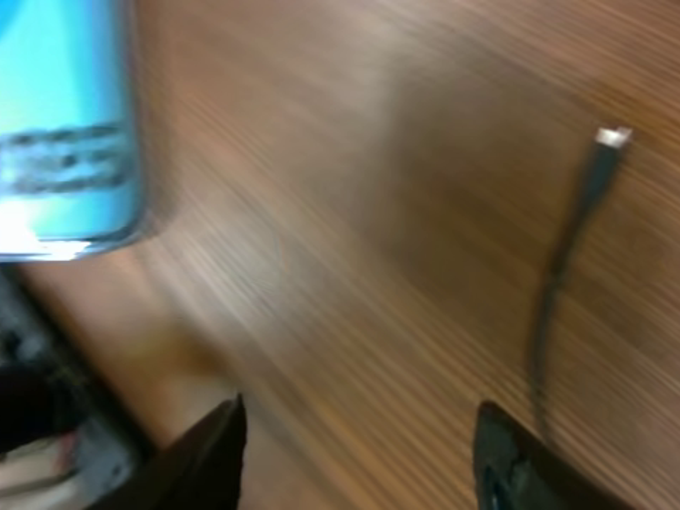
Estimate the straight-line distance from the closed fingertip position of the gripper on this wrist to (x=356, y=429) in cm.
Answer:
19.5

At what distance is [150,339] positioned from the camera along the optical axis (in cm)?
35.4

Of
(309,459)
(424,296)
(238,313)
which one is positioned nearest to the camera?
(424,296)

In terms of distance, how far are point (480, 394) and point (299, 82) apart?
211 millimetres

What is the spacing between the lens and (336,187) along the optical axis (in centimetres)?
27.6

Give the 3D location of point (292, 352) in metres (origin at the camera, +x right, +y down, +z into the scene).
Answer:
(-0.030, 0.062, 0.295)

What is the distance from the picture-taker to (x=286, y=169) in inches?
11.48

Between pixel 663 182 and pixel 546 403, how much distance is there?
0.390 ft

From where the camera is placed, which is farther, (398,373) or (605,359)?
(398,373)

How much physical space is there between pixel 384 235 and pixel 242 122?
12.5cm

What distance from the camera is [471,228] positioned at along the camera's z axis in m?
0.240

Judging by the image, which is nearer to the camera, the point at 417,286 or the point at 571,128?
the point at 571,128

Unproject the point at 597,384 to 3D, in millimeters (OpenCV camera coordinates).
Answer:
(124, 63, 216)

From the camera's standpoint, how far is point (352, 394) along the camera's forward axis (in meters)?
0.277

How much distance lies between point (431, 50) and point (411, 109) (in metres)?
0.033

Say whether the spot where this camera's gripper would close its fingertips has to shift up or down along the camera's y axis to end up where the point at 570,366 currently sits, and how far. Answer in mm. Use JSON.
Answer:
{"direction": "down", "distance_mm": 20}

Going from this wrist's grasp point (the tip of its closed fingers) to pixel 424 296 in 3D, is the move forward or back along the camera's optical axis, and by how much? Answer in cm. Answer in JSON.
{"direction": "forward", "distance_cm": 15.9}

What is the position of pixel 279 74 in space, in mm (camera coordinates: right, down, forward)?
(-38, -114, 291)

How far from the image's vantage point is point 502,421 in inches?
3.09

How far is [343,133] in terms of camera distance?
0.272 m

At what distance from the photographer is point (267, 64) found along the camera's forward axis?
0.295 meters

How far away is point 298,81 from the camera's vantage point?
0.285 m

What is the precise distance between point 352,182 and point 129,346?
0.227 m

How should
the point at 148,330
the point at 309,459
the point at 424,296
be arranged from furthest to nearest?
the point at 148,330 > the point at 309,459 > the point at 424,296

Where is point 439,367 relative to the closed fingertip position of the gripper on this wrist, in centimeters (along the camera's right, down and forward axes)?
(5.1, 2.7, 15.6)

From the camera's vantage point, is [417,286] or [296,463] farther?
[296,463]

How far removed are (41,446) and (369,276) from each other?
0.948 feet
